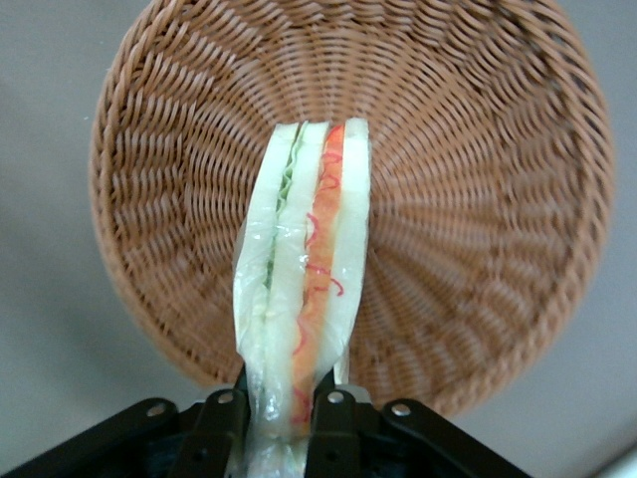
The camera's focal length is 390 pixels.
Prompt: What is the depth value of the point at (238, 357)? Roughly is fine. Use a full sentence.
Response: The point at (238, 357) is at a depth of 27cm.

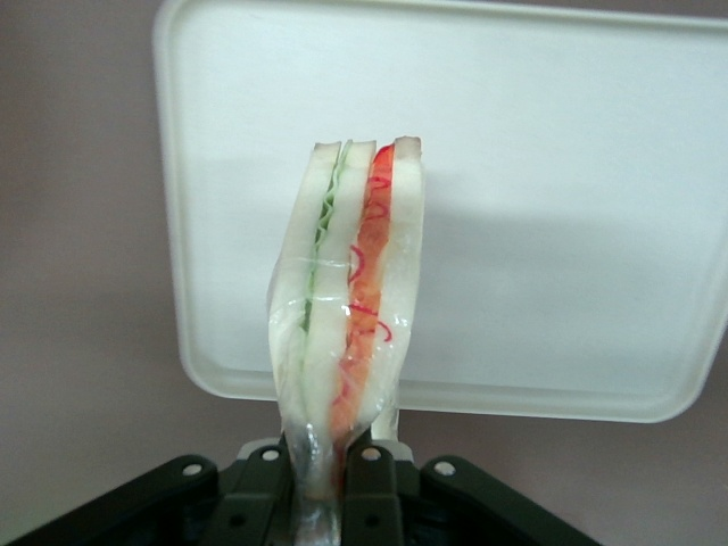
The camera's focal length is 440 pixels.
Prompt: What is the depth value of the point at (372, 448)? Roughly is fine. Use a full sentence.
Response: The point at (372, 448) is at a depth of 12cm.

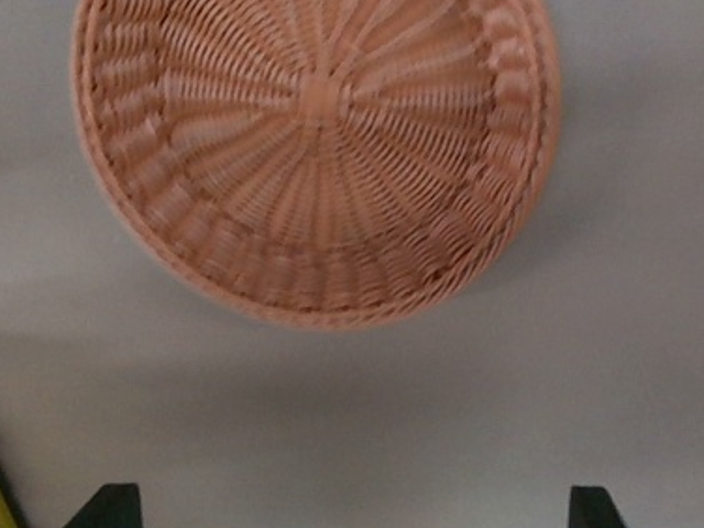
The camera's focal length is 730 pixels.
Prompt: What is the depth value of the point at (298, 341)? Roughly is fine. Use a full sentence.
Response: The point at (298, 341) is at a depth of 56cm.

